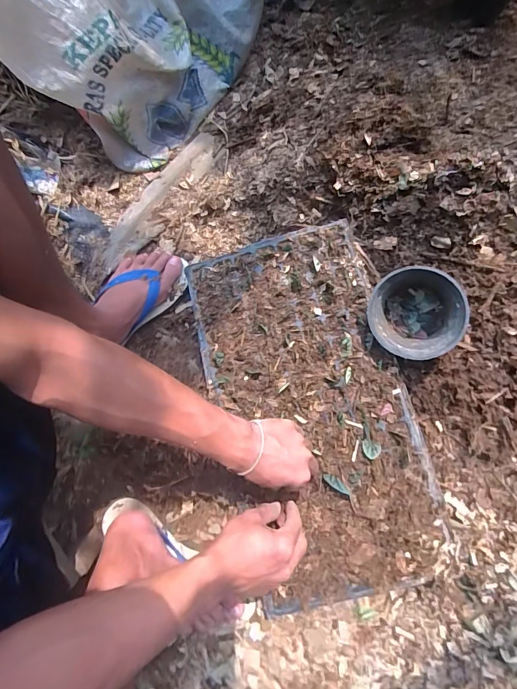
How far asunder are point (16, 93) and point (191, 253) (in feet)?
1.428

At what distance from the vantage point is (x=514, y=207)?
0.480 m

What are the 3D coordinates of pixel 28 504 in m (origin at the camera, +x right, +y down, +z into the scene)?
(-0.249, 0.168, 0.429)

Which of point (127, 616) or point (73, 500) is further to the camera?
point (73, 500)

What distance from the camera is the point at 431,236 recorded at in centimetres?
54.7

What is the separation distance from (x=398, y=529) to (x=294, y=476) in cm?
18.2

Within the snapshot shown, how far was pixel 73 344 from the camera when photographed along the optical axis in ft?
1.157

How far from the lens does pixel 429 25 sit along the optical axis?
26.82 inches

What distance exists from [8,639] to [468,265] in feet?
2.141

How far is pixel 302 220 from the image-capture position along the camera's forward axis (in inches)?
23.48

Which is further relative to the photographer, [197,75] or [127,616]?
[197,75]

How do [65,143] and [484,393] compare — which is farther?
[65,143]

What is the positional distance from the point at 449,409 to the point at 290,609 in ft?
1.182

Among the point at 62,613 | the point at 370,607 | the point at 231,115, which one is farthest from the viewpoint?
the point at 231,115

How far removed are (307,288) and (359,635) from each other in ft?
1.684

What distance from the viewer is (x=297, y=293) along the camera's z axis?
0.586 m

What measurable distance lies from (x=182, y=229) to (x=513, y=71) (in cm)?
71.9

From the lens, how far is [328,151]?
530mm

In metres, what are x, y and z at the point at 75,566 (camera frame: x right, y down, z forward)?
(-0.251, 0.296, 0.555)

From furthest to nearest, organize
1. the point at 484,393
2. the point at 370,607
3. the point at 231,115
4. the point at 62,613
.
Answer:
1. the point at 231,115
2. the point at 370,607
3. the point at 484,393
4. the point at 62,613

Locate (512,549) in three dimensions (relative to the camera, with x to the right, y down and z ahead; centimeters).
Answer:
(33.0, 25.9, 53.3)

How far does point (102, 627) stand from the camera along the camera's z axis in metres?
0.373

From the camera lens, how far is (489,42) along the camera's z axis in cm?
67.6
